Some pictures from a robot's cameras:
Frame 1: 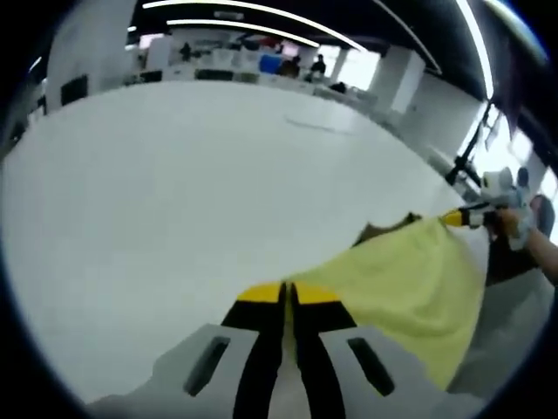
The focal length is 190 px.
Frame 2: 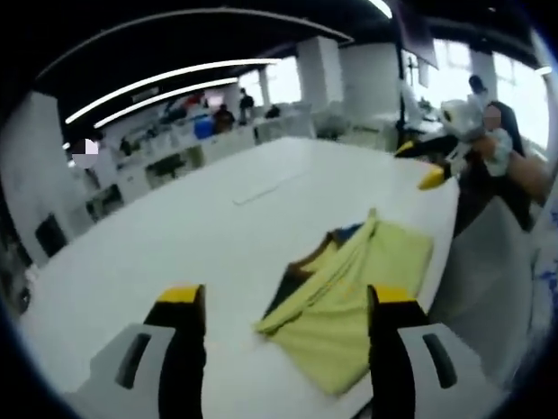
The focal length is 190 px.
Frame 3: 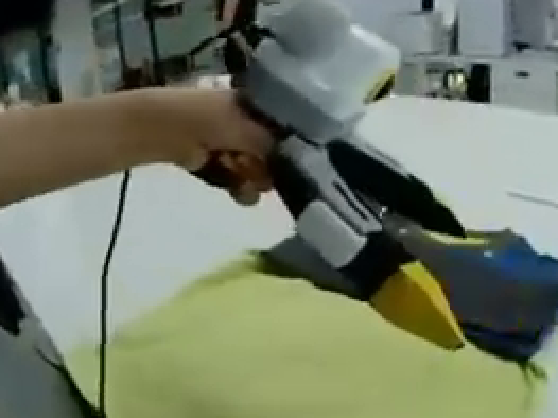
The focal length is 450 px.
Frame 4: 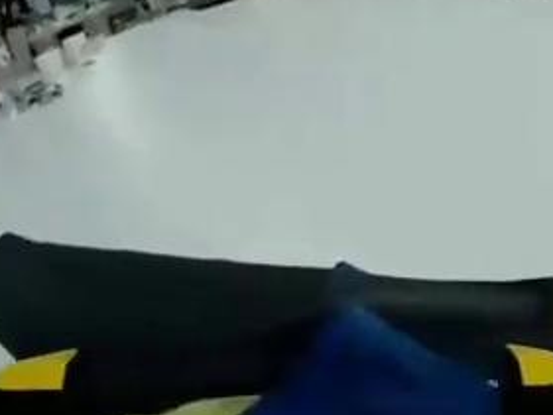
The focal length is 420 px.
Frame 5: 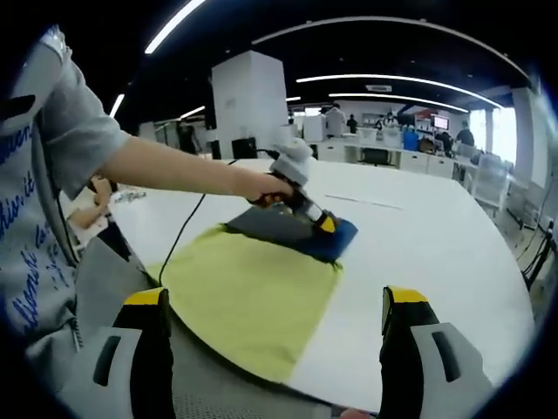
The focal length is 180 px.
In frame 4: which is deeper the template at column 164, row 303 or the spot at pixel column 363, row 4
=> the spot at pixel column 363, row 4
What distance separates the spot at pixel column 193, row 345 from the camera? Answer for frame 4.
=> approximately 0.208m
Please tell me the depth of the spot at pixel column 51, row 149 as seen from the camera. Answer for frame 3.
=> approximately 0.248m
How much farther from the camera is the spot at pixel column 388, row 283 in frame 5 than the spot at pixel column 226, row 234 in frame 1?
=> 0.109m
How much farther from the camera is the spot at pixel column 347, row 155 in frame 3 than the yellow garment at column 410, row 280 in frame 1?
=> 0.126m
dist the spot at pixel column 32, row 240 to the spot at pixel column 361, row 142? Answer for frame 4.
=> approximately 0.301m
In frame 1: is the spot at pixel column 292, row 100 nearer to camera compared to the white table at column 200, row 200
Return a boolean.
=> false
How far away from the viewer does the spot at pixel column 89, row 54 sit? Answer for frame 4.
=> approximately 1.059m
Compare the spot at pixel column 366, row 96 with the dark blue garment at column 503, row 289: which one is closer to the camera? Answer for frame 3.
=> the spot at pixel column 366, row 96
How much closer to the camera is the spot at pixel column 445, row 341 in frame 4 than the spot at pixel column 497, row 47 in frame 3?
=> 2.086m
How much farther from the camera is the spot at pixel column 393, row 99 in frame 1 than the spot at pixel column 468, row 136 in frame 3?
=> 2.245m
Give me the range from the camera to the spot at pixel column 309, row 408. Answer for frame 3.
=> approximately 0.304m
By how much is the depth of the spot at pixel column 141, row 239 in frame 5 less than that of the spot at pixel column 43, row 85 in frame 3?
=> 4.865m
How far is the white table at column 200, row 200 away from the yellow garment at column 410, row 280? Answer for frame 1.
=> approximately 0.242m
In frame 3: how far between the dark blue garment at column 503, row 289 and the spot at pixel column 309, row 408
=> approximately 0.214m
